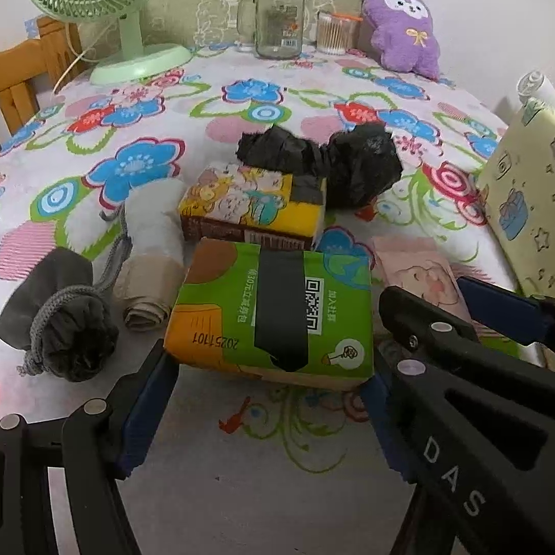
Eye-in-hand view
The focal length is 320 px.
1. In a mirrored copy of this image, which would be further left, the purple plush or the green tissue pack at [271, 309]?
The purple plush.
2. If the image were wrongly displayed as its mirror image, which way would one look from the yellow cartoon tissue pack at [250, 206] to find the grey drawstring pouch, left or right?
Right.
3. If the grey drawstring pouch drifted to the right in the image, would it gain clearance from the yellow cartoon tissue pack at [250, 206]?
No.
4. Suppose the lens is sharp at the distance of the purple plush. Is the grey drawstring pouch blurry from being in front of the focus or behind the focus?
In front of the focus.
